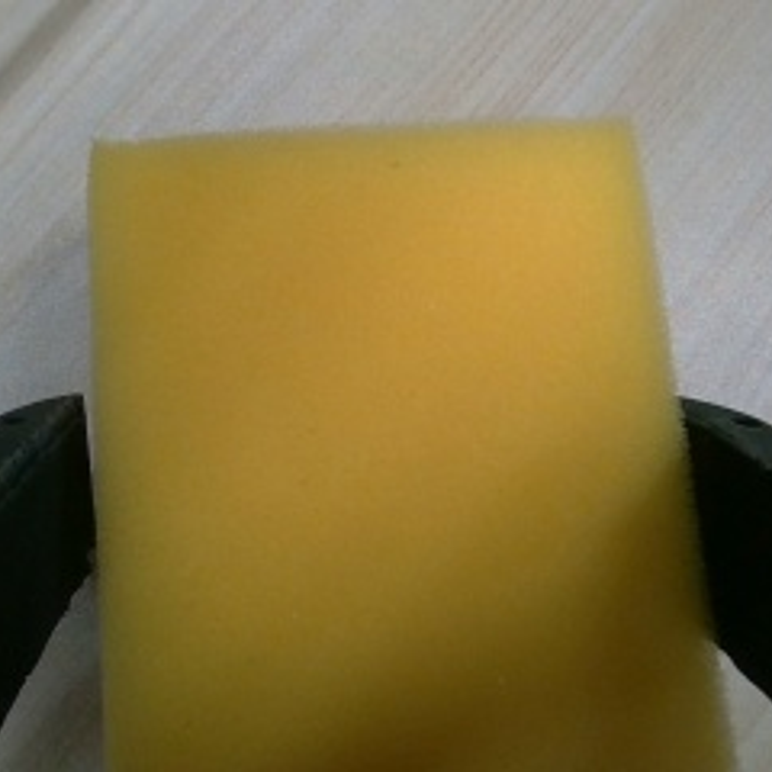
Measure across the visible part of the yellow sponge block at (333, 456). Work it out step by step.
Physical size ≈ 6.4 cm
Endpoints: (94, 465), (682, 444)
Size in pixels = sqrt((682 - 94)^2 + (465 - 444)^2) = 588 px
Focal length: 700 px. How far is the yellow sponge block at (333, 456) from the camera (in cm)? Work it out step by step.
Distance from the camera = focal length * physical size / size in pixels = 700 * 6.4 / 588 = 7.6 cm
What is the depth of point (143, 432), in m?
0.072
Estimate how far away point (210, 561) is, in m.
0.070
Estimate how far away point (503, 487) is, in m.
0.073
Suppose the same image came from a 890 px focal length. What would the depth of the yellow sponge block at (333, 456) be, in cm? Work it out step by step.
Distance from the camera = focal length * physical size / size in pixels = 890 * 6.4 / 588 = 9.7 cm
